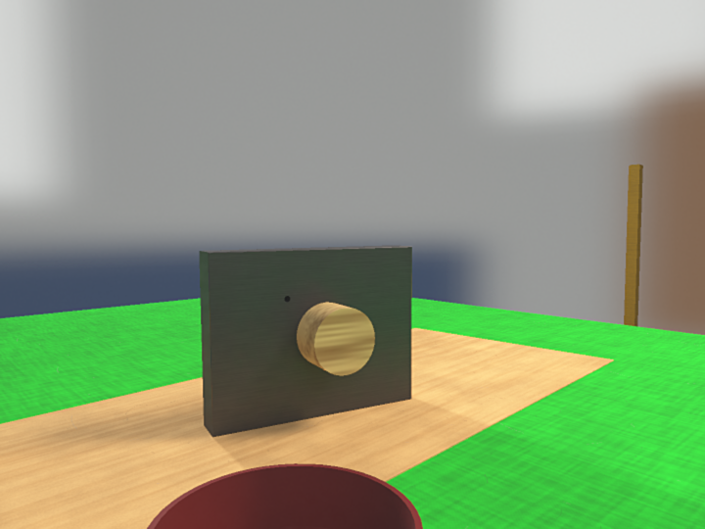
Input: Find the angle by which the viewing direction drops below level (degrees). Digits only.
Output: 4
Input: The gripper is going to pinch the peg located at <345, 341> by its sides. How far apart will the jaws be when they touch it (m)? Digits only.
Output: 0.042
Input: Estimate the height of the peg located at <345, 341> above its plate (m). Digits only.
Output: 0.027
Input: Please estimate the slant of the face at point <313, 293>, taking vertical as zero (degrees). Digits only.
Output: 0
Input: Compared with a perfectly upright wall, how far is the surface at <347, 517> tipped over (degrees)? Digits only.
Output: 5
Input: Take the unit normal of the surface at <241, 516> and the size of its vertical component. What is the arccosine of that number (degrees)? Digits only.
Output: 85
